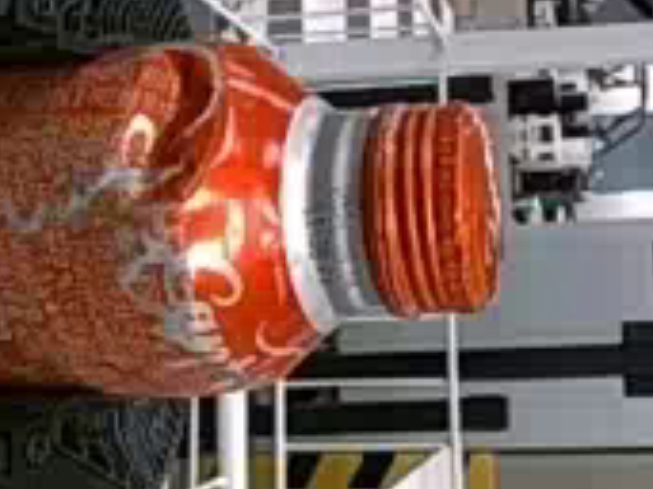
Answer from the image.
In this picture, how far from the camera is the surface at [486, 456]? 1.90 m
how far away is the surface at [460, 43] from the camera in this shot 0.36 m
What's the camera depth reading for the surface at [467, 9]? 5.86 m
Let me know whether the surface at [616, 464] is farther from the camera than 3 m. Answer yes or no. No
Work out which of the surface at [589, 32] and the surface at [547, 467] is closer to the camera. The surface at [589, 32]
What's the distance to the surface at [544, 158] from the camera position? 7.48 m
